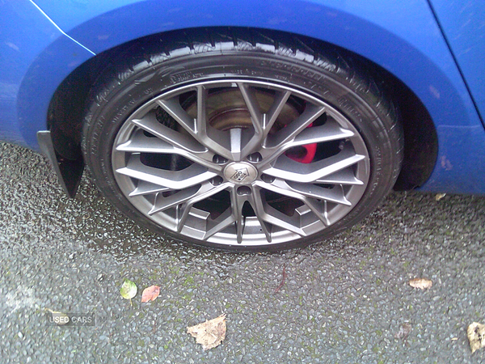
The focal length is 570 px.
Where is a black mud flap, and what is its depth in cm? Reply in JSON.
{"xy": [61, 164], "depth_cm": 115.9}
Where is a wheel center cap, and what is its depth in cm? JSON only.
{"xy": [240, 172], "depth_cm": 112.9}
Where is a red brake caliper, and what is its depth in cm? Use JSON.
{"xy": [306, 153], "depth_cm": 123.1}
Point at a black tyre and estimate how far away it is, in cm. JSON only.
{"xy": [242, 139], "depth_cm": 110.7}
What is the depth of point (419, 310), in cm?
123.4
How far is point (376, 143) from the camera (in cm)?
106.4
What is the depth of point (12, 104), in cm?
103.0
